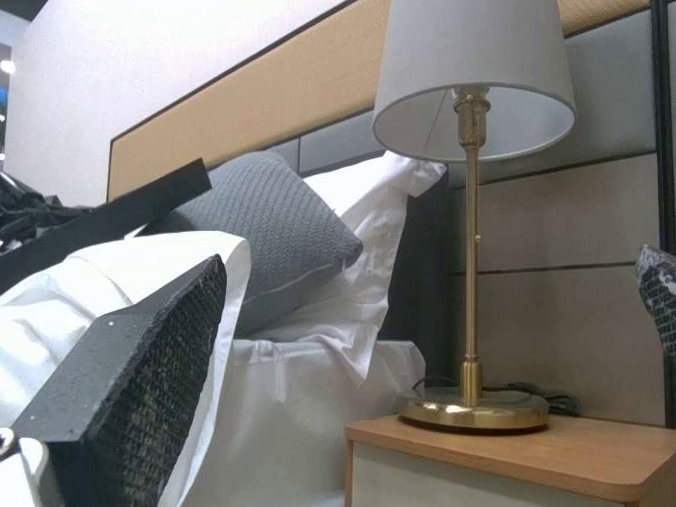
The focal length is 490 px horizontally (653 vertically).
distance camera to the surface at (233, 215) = 61.4 centimeters
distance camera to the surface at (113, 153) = 223.1 centimeters
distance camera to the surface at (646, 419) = 64.0 centimeters
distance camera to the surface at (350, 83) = 118.1 centimeters
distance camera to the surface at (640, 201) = 65.8 centimeters
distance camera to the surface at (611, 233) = 68.5 centimeters
